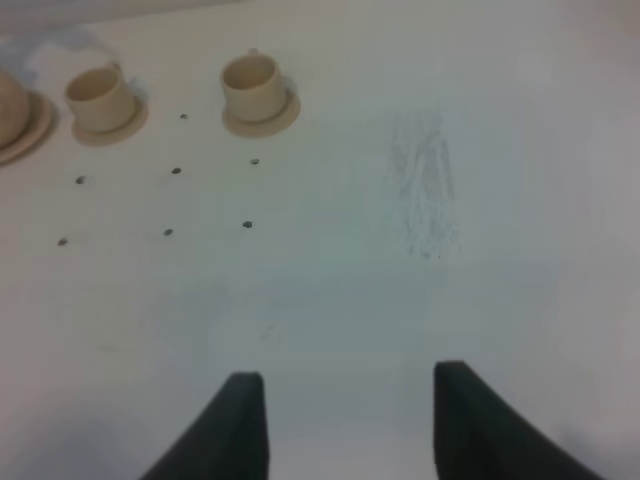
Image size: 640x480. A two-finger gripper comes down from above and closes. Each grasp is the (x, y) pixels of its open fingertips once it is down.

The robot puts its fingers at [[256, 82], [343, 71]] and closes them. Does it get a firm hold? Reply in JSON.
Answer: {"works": false, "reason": "finger_hits_object"}

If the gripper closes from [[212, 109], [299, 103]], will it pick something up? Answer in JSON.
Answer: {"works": true}

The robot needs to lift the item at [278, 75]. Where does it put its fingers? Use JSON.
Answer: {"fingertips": [[216, 109], [297, 86]]}

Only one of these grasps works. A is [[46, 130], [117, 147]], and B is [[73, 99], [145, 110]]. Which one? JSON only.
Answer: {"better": "B", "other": "slips"}

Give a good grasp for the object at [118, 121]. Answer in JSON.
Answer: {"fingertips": [[66, 127], [144, 92]]}

